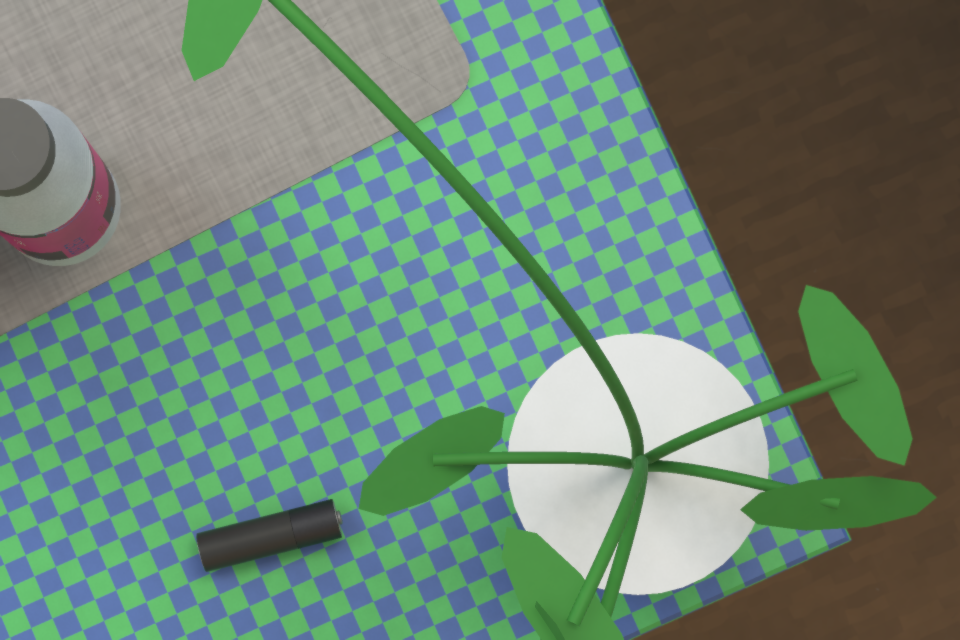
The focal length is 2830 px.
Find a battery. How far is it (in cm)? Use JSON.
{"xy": [269, 535], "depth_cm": 99.7}
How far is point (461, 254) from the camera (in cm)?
102.3
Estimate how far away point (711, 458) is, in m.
0.936
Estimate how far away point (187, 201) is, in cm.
102.4
